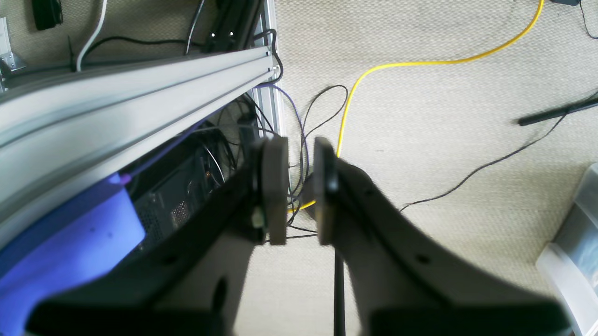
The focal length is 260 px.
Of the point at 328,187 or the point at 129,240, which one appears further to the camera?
the point at 129,240

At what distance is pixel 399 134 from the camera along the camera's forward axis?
2.071 feet

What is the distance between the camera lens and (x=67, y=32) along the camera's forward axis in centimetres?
61.6

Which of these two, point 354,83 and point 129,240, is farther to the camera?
point 354,83

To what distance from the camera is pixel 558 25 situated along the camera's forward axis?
0.49 metres

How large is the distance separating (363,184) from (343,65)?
1.789ft

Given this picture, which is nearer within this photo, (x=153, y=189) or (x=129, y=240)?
(x=129, y=240)

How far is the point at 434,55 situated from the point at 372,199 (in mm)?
587

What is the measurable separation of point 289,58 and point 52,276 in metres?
0.56

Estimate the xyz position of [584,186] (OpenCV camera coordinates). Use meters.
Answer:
(0.718, 0.046, 0.632)

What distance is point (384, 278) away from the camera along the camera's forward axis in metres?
0.06

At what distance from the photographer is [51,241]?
119mm

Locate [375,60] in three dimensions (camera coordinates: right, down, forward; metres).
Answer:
(0.166, -0.237, 0.560)

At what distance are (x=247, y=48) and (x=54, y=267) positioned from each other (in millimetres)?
382

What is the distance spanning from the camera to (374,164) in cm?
67.8

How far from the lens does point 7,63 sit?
2.200 feet

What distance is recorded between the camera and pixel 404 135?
2.069ft

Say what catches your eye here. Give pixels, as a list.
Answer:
- aluminium frame rail (140, 88)
- yellow cable (373, 69)
